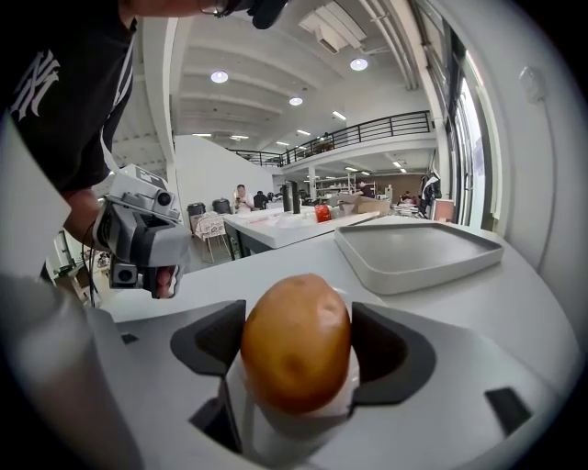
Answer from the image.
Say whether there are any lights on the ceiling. Yes, there are several lights on the ceiling.
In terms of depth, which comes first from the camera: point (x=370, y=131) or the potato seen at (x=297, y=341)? The potato seen at (x=297, y=341).
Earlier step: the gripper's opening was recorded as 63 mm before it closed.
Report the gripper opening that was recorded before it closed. The recorded gripper opening was 63 mm.
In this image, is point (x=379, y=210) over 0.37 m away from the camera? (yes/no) Yes.
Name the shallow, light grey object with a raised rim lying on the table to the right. It is a tray.
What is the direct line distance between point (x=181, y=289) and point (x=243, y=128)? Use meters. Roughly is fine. 7.5 m.
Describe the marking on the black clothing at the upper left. It is a white logo of interlocking letters that look like N and Y.
